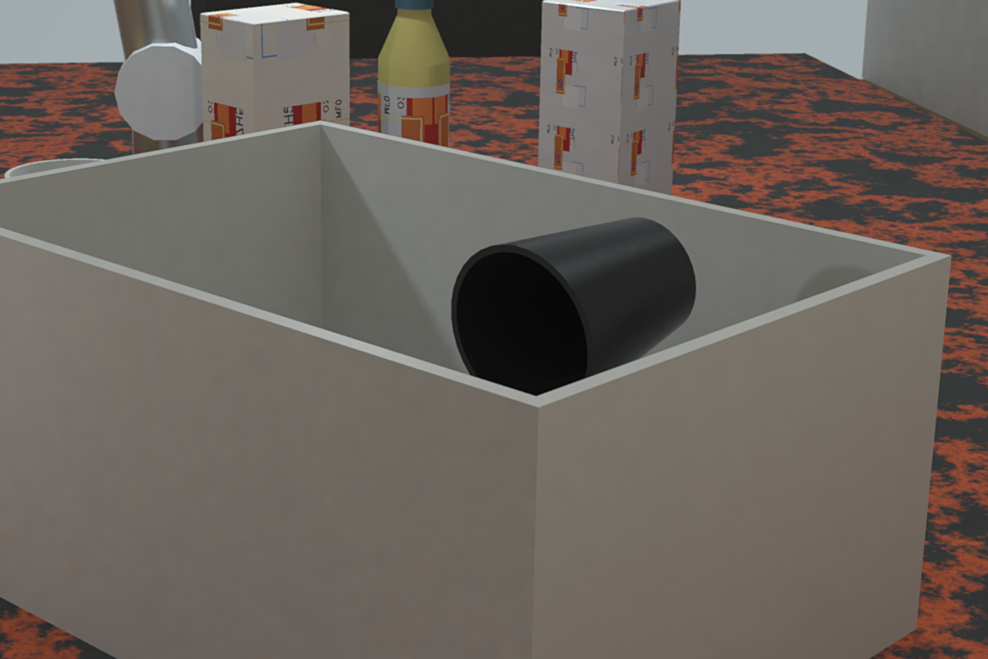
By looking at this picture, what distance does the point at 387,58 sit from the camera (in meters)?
1.486

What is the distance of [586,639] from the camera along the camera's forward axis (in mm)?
651

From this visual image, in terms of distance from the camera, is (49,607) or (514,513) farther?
(49,607)

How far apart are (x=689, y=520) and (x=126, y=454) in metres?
0.231

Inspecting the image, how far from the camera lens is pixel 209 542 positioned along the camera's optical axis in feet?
2.419

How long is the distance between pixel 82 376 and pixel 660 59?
0.684 meters

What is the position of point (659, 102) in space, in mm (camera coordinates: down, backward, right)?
(-163, -1368, 118)

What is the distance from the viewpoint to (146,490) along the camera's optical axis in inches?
29.86

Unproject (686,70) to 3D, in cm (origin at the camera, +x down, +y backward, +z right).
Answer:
(-29.7, -219.5, 22.1)

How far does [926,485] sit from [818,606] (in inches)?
3.36

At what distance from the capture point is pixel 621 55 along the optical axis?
1318 mm

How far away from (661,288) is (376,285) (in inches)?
11.31

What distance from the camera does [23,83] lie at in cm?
204.0

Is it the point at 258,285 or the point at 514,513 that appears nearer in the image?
the point at 514,513

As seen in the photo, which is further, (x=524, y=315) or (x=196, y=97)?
(x=196, y=97)

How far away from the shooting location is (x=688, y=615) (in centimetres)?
69.6

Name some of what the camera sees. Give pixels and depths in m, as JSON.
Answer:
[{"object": "box", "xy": [610, 90], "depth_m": 1.331}]

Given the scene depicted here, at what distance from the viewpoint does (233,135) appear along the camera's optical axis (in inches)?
55.74
